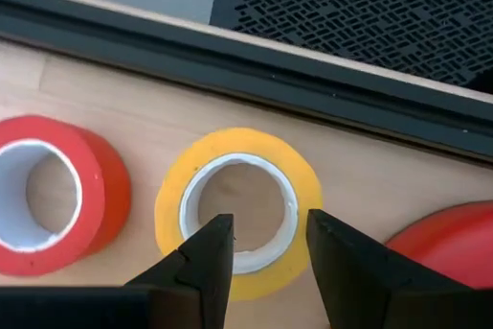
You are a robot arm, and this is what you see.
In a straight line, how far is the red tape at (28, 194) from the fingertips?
110 millimetres
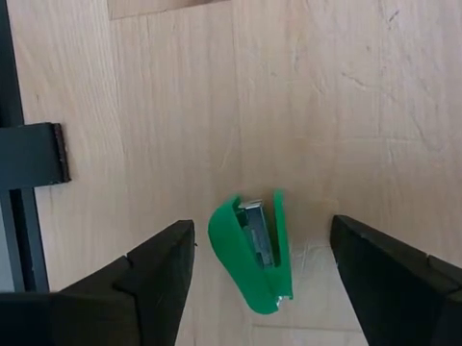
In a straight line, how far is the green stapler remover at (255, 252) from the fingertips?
11 millimetres
